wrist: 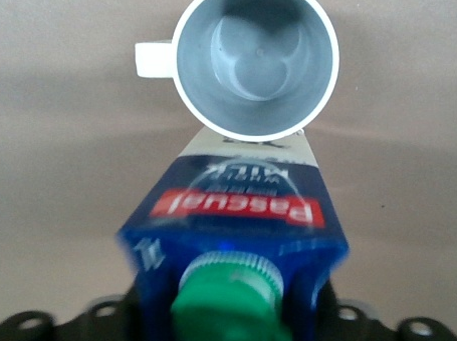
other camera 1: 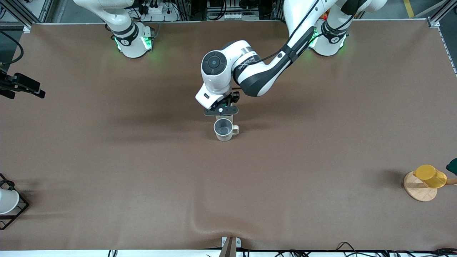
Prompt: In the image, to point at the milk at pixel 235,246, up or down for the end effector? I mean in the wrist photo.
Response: up

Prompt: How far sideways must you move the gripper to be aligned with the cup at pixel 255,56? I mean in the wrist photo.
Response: 0.006 m to the right

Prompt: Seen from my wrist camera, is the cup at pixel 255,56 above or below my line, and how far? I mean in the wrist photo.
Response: 0.116 m up

